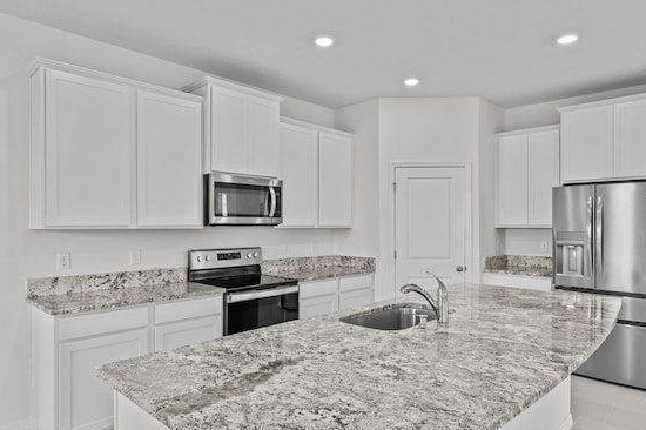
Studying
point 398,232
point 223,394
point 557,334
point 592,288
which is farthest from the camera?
point 398,232

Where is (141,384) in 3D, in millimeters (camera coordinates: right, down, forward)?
(-539, 505, 1302)

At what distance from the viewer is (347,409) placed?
111 centimetres

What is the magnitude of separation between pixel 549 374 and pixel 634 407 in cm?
259

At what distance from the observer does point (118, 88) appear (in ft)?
9.85

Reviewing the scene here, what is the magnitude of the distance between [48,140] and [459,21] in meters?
2.71

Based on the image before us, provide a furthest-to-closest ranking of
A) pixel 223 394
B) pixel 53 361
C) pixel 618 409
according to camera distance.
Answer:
pixel 618 409 > pixel 53 361 > pixel 223 394

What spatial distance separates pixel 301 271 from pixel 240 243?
774 mm

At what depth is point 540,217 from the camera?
178 inches

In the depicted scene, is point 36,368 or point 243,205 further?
point 243,205

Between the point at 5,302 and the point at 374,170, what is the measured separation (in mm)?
3370

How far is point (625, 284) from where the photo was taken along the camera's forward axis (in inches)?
143

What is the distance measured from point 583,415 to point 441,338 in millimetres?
2063

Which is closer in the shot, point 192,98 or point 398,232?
point 192,98

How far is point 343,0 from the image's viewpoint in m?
2.64

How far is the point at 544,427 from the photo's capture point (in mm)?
2301

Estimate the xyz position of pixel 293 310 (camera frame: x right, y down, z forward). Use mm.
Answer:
(-255, 817, 3739)

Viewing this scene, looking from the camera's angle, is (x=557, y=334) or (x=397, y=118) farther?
(x=397, y=118)

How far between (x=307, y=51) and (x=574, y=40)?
1.95 metres

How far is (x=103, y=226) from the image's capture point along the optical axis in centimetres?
292

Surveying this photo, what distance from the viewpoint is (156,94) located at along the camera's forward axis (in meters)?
3.20

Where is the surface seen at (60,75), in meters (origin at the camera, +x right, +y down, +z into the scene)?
(-1.63, -0.86, 2.75)

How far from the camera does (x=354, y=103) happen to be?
4.91 meters
